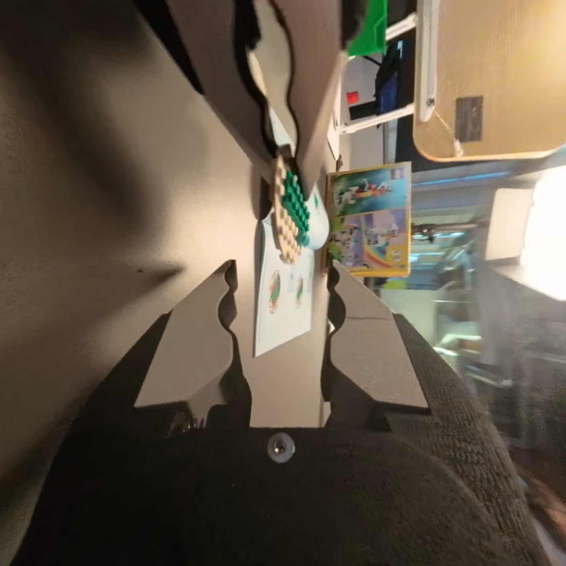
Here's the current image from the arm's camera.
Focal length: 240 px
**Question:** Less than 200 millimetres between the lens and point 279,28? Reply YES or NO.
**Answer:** NO

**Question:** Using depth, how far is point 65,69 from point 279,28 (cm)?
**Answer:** 26.3

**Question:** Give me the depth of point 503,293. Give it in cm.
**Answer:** 410.6

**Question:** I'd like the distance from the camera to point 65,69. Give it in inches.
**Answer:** 3.5

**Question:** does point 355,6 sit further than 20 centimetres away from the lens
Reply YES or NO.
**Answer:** NO

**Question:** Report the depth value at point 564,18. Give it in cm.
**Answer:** 35.7

